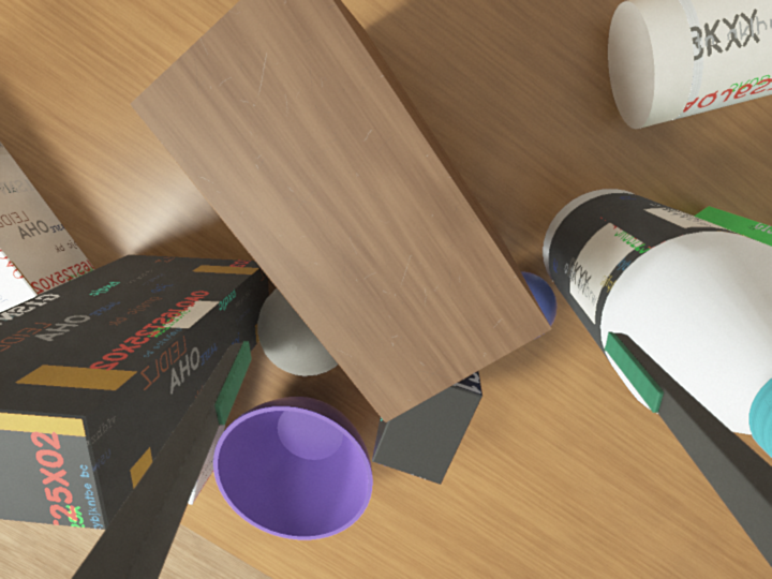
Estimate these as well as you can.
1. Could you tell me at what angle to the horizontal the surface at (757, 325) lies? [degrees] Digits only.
60
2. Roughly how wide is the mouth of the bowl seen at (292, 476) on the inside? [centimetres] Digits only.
9.3
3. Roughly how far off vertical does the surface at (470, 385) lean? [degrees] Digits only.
1
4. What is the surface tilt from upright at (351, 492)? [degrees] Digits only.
25
